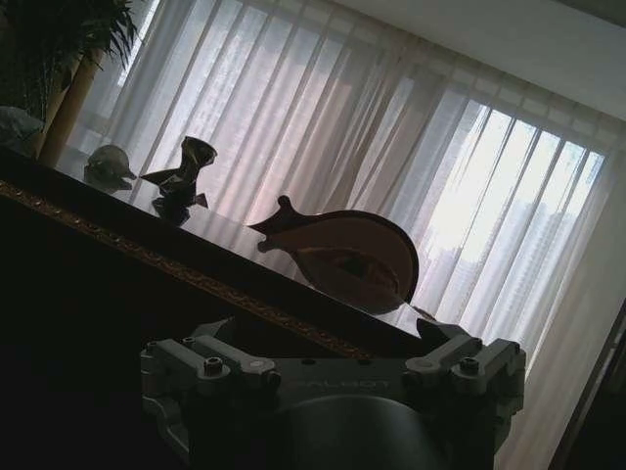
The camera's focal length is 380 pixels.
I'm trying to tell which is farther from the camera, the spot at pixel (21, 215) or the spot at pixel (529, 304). spot at pixel (529, 304)
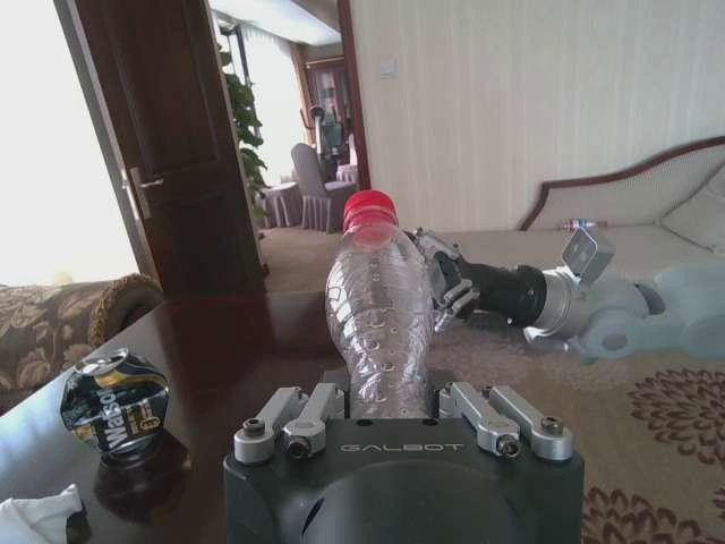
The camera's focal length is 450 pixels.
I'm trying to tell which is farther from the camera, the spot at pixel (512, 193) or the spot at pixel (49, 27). spot at pixel (512, 193)
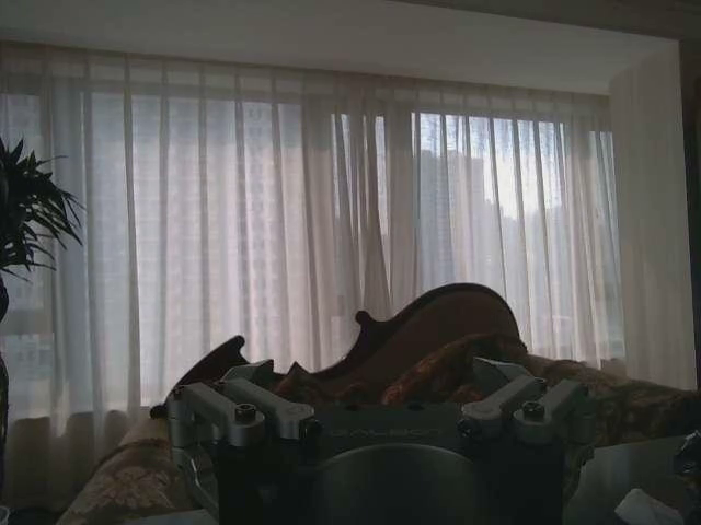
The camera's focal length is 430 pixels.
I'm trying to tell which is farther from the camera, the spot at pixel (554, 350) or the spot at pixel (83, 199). spot at pixel (554, 350)
